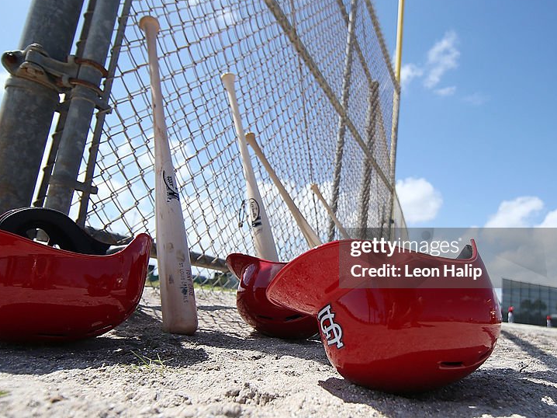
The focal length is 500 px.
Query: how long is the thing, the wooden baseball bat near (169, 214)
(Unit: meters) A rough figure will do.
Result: 0.85 m
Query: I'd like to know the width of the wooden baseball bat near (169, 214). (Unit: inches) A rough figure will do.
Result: 3 in
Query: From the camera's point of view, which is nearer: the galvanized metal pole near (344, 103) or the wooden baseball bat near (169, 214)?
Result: the wooden baseball bat
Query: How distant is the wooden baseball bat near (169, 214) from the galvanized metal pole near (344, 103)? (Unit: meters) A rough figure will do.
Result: 2.67 m
